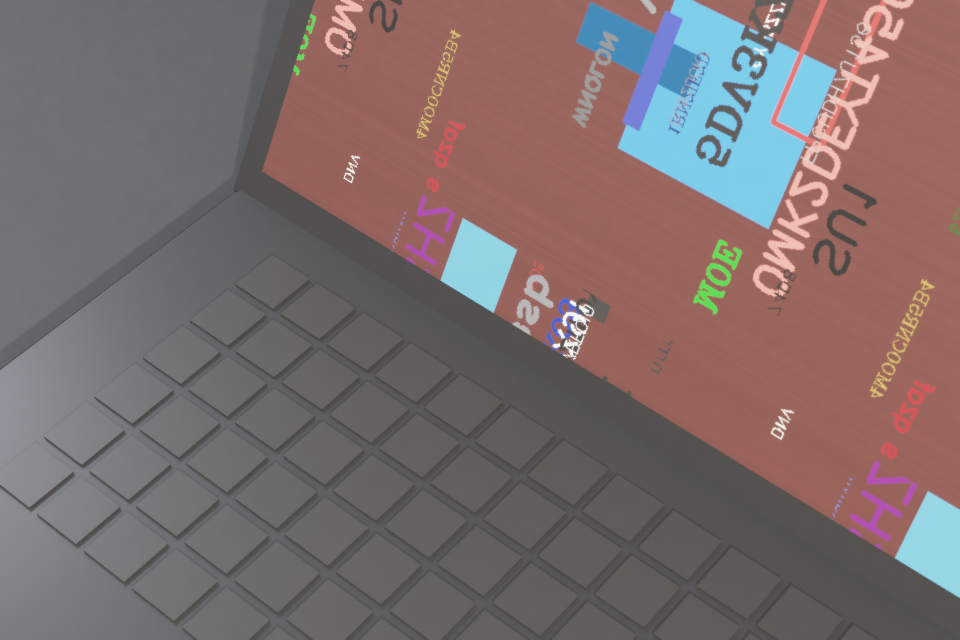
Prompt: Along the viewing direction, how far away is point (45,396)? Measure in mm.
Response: 529 mm

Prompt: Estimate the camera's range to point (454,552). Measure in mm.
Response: 490 mm

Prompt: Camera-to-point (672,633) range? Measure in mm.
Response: 472 mm

